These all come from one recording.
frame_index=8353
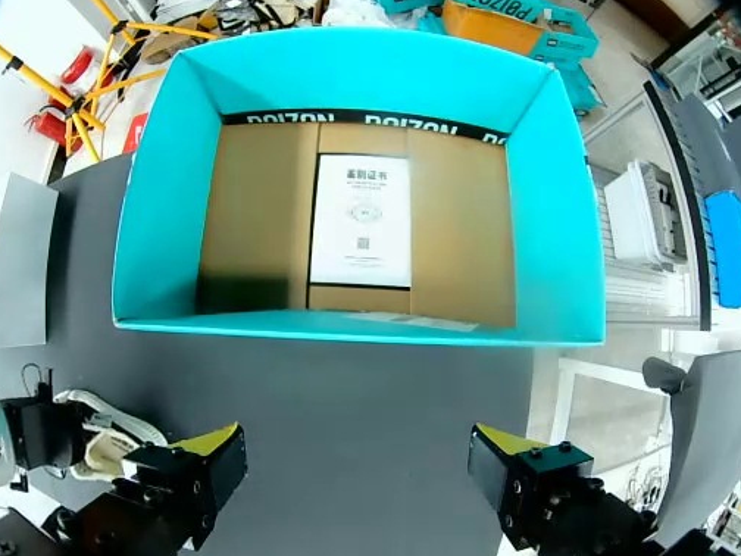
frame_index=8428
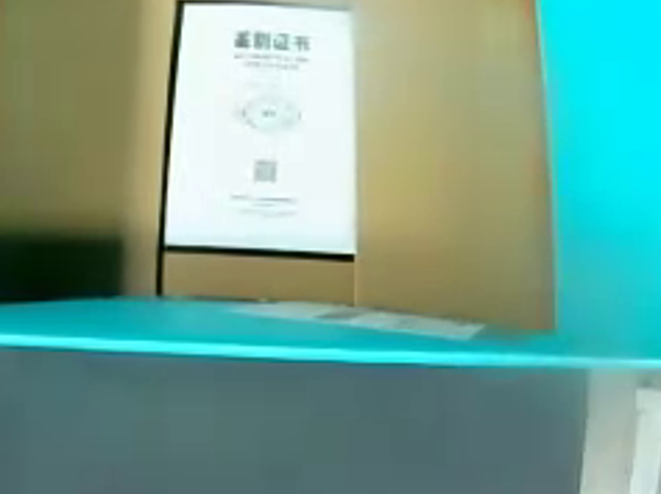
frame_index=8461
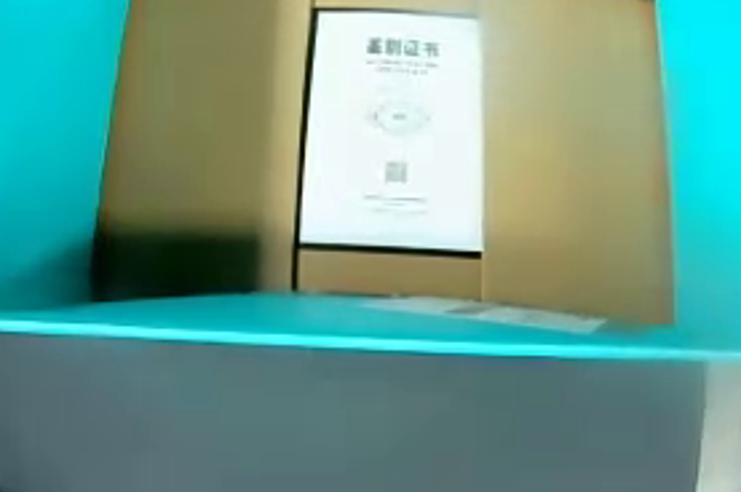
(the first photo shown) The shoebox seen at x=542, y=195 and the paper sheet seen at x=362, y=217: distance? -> 20.9cm
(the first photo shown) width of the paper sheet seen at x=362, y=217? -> 11.1cm
